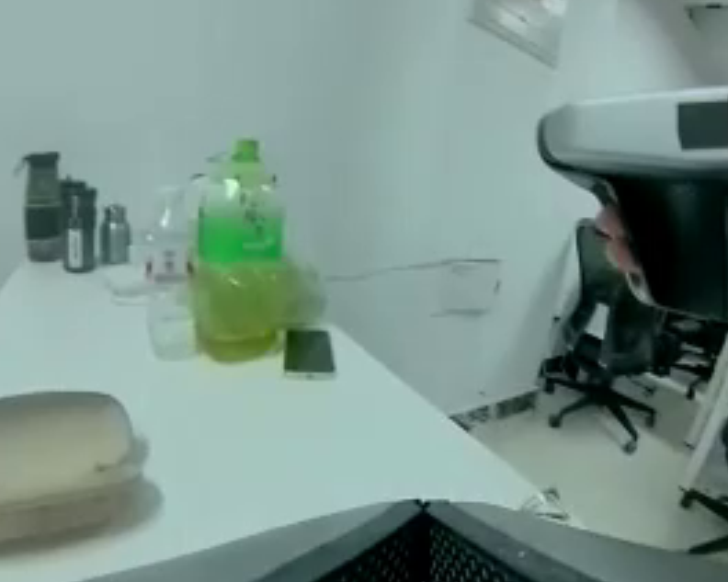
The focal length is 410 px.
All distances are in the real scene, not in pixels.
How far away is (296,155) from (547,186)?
1052mm

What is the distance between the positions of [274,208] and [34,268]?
76.1cm

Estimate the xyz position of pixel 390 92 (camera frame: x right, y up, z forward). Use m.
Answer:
(0.081, 0.695, 1.377)

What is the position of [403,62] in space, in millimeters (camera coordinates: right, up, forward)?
(127, 811, 1364)

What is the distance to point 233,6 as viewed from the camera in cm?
106.3

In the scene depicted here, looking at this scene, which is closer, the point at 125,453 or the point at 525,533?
the point at 525,533

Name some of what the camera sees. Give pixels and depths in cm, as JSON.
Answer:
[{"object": "case", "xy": [39, 462], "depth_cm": 31.5}]

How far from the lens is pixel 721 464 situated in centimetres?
152.0

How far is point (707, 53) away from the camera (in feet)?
8.612

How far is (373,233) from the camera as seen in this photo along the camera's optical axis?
4.850 feet

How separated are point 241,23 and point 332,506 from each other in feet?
4.146

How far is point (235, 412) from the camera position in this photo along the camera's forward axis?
470 millimetres

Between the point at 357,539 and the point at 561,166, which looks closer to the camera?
the point at 357,539

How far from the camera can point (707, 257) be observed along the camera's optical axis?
15.3cm

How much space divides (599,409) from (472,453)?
212.0 centimetres

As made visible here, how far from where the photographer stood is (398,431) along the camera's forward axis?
1.532 feet

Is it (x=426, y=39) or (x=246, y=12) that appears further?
(x=426, y=39)

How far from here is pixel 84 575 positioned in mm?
240
